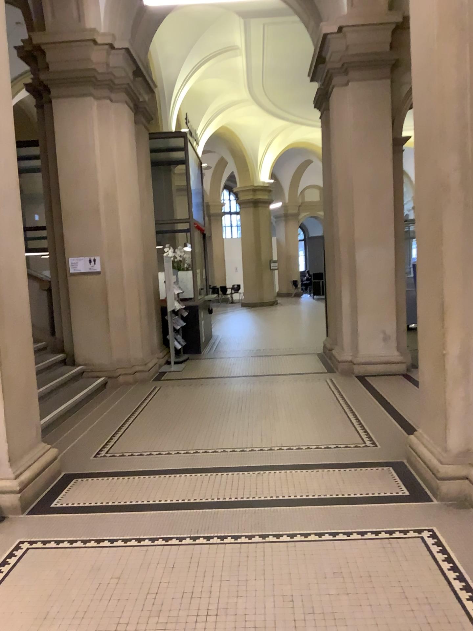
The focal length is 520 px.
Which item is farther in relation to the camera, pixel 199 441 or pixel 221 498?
pixel 199 441

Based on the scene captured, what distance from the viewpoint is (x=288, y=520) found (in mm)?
3197

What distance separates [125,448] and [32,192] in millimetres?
2254

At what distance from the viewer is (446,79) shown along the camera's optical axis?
127 inches

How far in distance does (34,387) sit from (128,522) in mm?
1343

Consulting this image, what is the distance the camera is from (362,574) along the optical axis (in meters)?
2.60

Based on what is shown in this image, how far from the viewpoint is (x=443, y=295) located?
3.38m

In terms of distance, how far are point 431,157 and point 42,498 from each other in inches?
137

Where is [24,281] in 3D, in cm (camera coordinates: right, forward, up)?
(-157, 388, 24)

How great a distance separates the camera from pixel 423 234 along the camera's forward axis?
11.4ft

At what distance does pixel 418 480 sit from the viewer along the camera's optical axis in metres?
3.63

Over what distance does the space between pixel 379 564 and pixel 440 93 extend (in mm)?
2750

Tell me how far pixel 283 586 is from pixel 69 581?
1.08 metres

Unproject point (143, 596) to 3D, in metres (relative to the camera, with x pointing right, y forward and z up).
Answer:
(-0.45, 2.51, -1.35)

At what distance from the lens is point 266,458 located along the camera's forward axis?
13.7 feet

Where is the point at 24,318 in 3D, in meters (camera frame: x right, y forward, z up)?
(-1.56, 3.85, -0.03)

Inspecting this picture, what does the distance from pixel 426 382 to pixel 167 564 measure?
81.4 inches

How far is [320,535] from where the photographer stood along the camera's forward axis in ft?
9.84

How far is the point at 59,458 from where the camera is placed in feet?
14.1
